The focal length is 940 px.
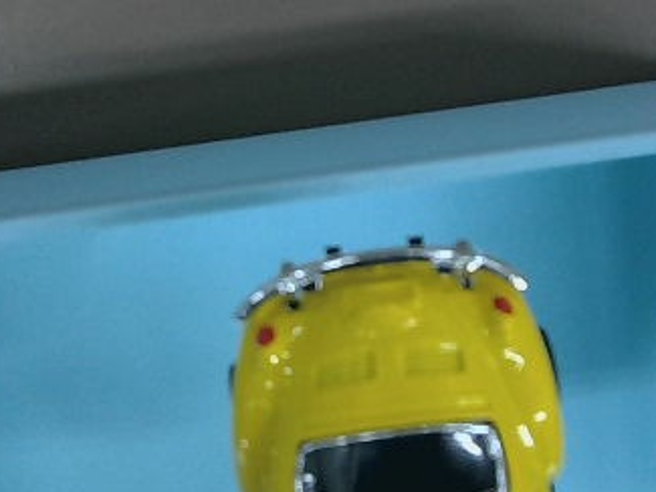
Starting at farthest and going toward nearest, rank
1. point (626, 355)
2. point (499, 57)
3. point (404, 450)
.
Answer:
1. point (626, 355)
2. point (499, 57)
3. point (404, 450)

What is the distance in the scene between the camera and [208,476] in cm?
30.1

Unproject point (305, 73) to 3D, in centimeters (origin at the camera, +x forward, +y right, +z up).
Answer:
(26.7, -0.6, 5.0)

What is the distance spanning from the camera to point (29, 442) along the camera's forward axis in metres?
0.297

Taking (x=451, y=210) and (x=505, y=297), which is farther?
(x=451, y=210)

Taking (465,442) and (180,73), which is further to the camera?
(180,73)

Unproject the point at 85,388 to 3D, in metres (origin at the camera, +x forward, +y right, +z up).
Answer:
(0.292, -0.074, -0.044)

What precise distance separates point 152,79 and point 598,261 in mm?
143

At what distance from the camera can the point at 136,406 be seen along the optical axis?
29.4cm

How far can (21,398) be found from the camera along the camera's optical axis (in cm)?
29.3

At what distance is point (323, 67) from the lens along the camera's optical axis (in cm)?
26.6

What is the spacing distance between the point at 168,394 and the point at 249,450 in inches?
6.29

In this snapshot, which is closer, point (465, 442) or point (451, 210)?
point (465, 442)

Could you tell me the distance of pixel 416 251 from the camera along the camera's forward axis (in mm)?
144

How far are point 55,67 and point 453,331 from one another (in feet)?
0.569

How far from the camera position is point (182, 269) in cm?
28.0

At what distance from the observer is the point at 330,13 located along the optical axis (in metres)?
0.261

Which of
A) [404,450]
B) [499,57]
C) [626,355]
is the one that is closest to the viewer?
[404,450]

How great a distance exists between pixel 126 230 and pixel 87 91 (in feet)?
0.136

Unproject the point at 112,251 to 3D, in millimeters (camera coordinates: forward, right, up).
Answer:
(278, -63, -1)

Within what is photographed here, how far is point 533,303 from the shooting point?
0.286m

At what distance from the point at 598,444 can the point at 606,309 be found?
0.046 m

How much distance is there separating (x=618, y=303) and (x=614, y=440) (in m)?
0.047
